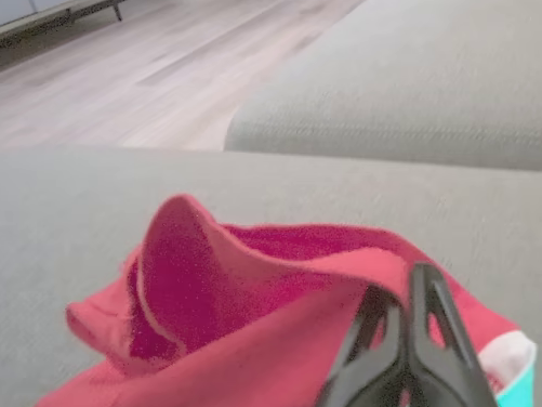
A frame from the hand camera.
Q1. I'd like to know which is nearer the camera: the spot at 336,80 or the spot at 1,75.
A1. the spot at 336,80

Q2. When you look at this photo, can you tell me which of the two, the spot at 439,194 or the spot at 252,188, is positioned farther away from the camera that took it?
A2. the spot at 252,188

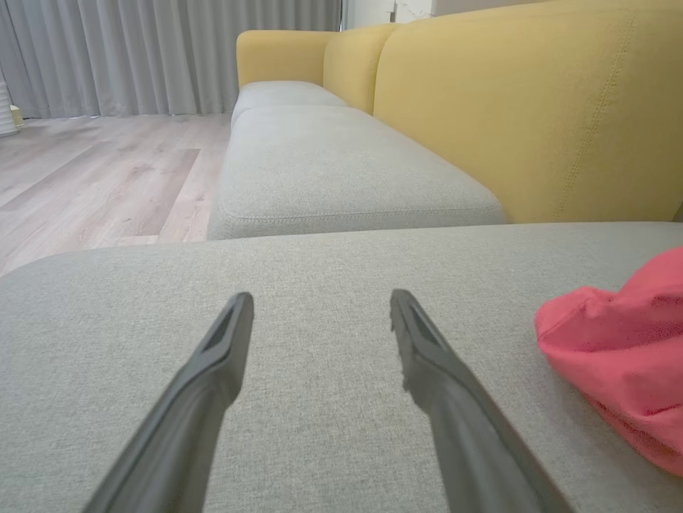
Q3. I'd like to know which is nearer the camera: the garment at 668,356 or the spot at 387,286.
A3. the garment at 668,356

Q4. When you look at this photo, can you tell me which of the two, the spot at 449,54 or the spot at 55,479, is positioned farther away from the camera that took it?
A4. the spot at 449,54

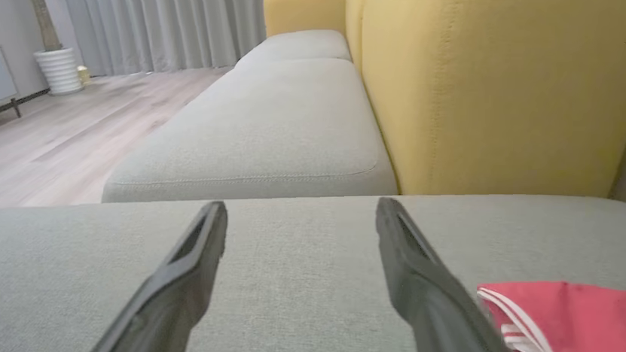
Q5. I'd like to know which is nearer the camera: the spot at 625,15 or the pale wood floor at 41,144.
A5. the spot at 625,15

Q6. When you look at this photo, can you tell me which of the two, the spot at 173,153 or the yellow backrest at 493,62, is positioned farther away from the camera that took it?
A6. the spot at 173,153

